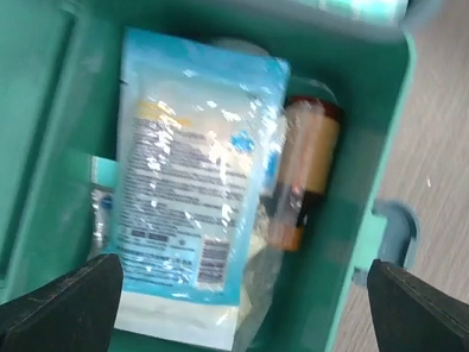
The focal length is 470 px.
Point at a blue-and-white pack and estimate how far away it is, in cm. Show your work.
Pixel: (200, 104)
Opposite edges: (158, 337), (209, 46)
Span in pixels = √((209 - 158)² + (337 - 46)²) = 295 px
True span ≈ 17.1 cm
Depth = focal length × true span / span in pixels = 470 × 17.1 / 295 = 27.2 cm
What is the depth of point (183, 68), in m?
0.26
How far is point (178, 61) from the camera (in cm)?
26.0
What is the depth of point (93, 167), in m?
0.28
